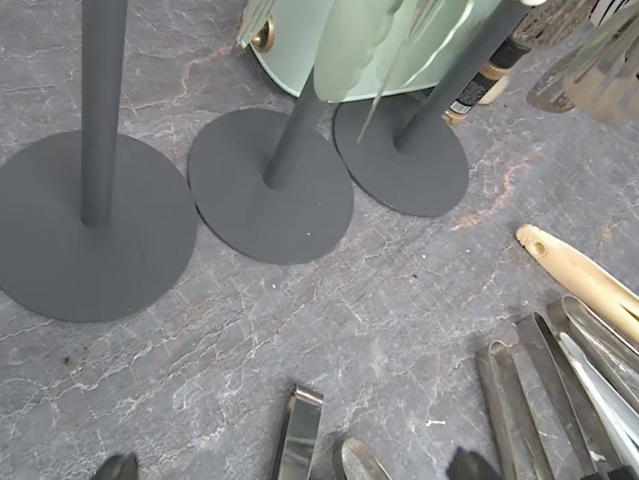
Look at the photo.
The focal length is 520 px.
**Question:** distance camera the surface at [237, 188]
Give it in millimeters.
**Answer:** Relative to the camera, the surface at [237, 188] sits at a depth of 403 millimeters.

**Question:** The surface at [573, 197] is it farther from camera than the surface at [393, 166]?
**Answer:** Yep

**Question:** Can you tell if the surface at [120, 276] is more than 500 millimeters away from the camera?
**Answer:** Nope

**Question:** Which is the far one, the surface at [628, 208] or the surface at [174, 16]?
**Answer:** Given the surface at [628, 208] and the surface at [174, 16], the farther one from the lens is the surface at [628, 208].

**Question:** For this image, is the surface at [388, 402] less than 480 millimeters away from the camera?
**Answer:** Yep

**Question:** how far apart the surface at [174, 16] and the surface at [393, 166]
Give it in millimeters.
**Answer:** The distance separating the surface at [174, 16] and the surface at [393, 166] is roughly 245 millimeters.

